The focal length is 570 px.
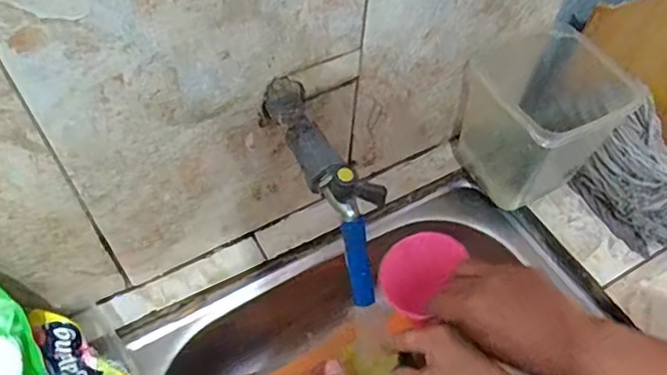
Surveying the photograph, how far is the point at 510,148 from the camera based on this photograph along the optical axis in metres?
0.597

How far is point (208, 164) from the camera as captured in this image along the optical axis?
483mm

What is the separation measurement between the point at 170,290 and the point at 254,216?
111 mm

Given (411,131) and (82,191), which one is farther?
(411,131)

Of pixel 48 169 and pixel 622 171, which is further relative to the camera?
pixel 622 171

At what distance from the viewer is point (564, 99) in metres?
0.638

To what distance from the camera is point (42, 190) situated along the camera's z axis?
40.7 centimetres

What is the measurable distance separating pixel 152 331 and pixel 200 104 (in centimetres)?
25.4

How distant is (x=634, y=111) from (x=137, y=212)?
50.1 centimetres

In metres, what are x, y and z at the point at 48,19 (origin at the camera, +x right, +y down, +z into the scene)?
(-0.157, -0.092, 0.313)

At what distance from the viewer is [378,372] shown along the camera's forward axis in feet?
1.573

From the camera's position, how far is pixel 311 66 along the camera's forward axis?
460 mm

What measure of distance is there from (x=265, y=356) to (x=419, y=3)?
453 millimetres

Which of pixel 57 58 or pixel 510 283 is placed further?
pixel 510 283

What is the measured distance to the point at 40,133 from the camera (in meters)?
0.368

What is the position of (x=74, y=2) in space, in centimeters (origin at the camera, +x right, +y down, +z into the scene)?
(-14.3, -10.2, 31.4)

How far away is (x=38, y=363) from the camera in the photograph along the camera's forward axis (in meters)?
0.460

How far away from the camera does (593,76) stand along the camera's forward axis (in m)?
0.608

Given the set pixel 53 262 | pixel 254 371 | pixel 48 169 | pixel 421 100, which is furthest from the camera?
pixel 254 371

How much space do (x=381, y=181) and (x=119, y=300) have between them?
306 mm

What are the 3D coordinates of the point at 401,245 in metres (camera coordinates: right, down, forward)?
(0.060, 0.051, 0.499)

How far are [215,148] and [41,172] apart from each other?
5.17 inches

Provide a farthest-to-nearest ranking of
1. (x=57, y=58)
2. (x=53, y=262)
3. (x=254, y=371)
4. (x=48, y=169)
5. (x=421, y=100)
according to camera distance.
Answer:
1. (x=254, y=371)
2. (x=421, y=100)
3. (x=53, y=262)
4. (x=48, y=169)
5. (x=57, y=58)
